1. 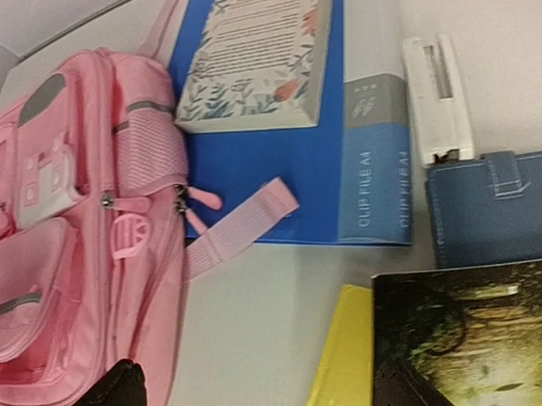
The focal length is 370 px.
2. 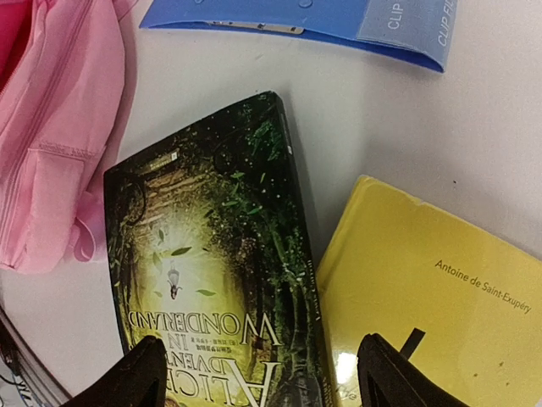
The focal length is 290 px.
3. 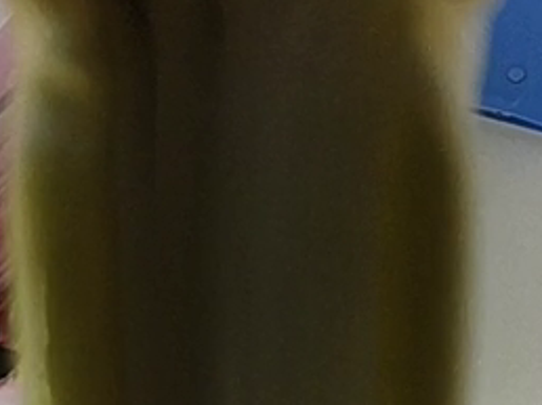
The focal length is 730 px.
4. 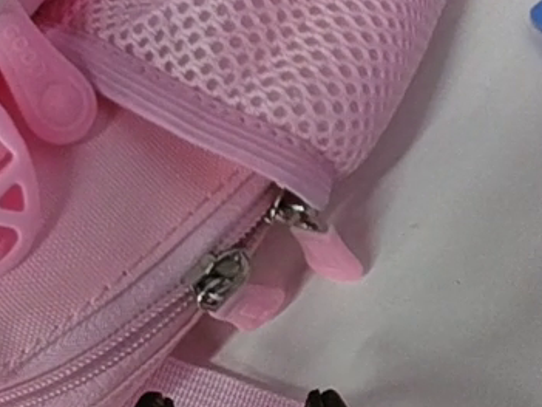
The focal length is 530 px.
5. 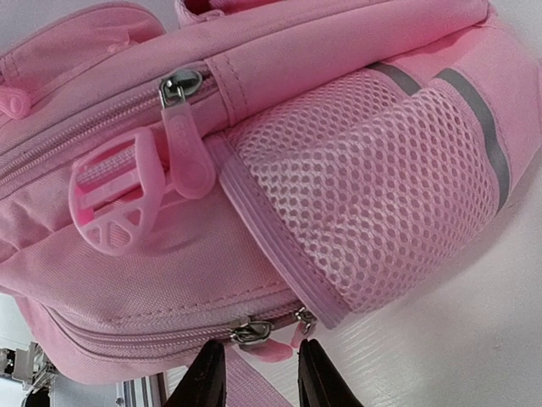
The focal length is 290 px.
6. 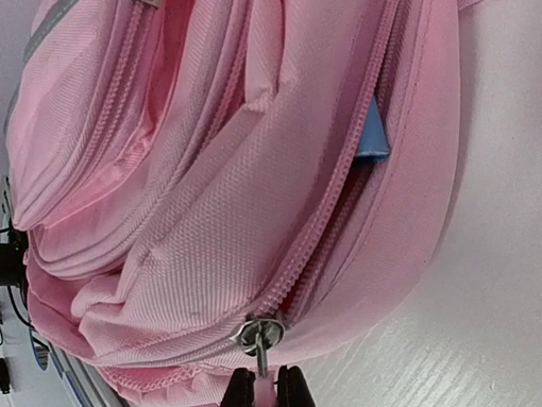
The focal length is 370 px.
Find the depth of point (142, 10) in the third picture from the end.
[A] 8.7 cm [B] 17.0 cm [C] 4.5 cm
A

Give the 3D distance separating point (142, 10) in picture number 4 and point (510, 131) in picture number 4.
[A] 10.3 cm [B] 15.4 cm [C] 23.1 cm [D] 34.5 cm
A

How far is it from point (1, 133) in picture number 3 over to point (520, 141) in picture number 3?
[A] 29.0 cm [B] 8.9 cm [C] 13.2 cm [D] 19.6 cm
A

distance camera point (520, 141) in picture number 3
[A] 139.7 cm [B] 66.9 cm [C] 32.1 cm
C

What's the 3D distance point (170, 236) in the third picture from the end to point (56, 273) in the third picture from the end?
2.1 cm

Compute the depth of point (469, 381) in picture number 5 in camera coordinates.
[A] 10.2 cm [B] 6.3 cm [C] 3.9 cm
A

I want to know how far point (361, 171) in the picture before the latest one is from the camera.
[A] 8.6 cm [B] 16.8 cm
A

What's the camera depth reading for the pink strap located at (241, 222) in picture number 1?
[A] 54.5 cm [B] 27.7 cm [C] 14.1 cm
B

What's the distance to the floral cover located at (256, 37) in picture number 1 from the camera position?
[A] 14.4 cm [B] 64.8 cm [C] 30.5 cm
C

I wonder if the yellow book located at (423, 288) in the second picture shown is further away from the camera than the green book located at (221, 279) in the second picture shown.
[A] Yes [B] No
B

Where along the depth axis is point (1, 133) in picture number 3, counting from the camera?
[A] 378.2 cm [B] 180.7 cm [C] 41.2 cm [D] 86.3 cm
C

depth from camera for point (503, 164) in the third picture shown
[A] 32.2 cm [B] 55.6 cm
A

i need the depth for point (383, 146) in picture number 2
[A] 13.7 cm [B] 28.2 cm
A

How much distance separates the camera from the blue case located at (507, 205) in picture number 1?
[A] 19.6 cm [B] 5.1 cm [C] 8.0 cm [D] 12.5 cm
A

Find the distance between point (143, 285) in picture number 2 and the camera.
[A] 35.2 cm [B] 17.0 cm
B

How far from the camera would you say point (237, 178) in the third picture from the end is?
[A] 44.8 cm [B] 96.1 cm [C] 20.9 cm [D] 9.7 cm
D

